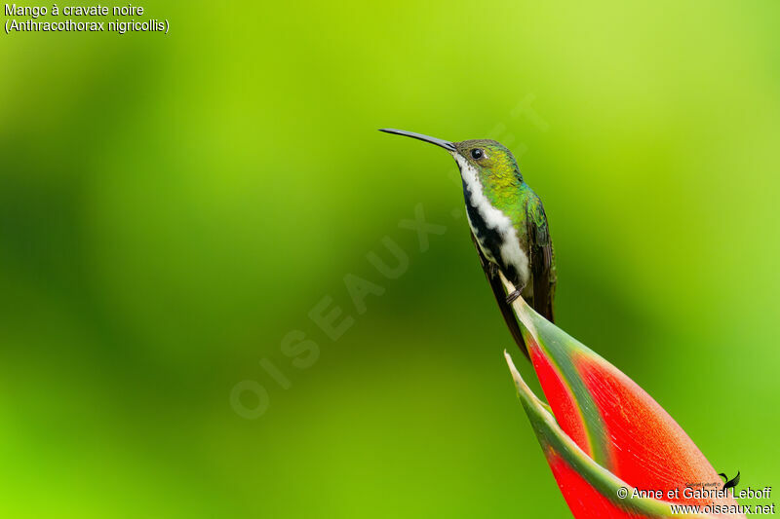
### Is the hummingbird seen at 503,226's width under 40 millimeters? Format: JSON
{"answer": true}

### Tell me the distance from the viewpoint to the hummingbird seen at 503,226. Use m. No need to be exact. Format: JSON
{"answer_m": 0.32}

